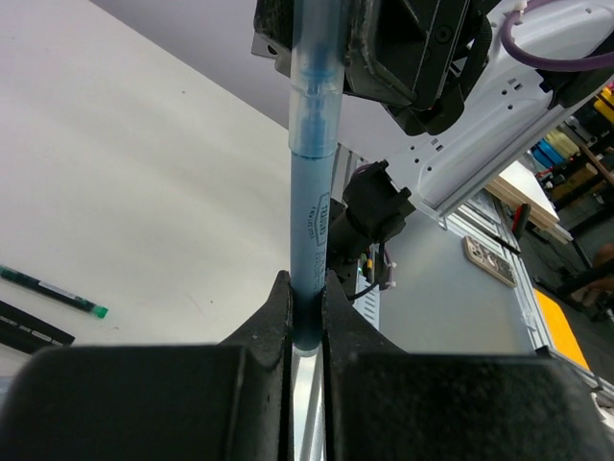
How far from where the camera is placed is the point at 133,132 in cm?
49.5

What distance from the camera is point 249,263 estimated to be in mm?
469

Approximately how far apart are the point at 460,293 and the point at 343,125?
1.326 ft

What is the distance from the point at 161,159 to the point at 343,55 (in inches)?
18.25

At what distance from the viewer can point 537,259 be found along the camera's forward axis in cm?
343.8

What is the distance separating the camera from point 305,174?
97 millimetres

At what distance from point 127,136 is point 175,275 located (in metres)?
0.210

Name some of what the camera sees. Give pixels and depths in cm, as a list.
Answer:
- stubby black marker [29, 327]: 28.9 cm
- thin dark pen [53, 288]: 31.9 cm
- thin blue pen [312, 221]: 10.5 cm
- translucent blue cap [313, 106]: 8.7 cm

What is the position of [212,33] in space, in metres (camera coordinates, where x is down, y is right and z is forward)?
(-0.368, -0.184, 0.689)

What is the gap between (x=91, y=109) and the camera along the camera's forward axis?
0.479 meters

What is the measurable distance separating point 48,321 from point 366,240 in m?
0.367

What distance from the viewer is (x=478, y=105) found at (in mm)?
428

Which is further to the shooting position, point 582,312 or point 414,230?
point 582,312

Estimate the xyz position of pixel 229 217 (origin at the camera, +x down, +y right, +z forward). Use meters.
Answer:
(-0.020, -0.109, 0.498)

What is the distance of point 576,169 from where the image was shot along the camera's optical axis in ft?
12.618

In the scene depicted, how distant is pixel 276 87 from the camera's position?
73.8cm

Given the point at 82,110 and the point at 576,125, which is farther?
the point at 576,125

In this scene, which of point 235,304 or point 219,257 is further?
point 219,257
